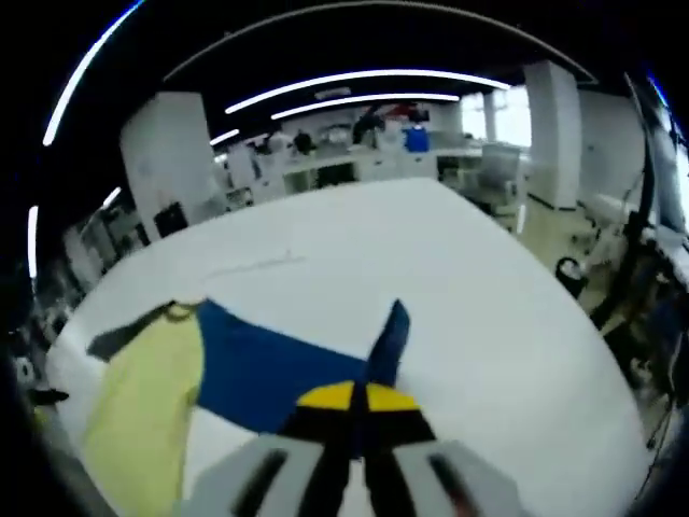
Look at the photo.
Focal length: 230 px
The surface at <242, 309> and the surface at <418, 117>: which is further from the camera?
Answer: surface at <418, 117>
The surface at <505, 352> and the surface at <424, 193>: which is further from the camera?
Answer: surface at <424, 193>
The surface at <192, 210> and the surface at <419, 205>: which is further from the camera?
Answer: surface at <192, 210>
Say the depth of the surface at <423, 92>. In cm, please. No need to be exact.
Answer: 432
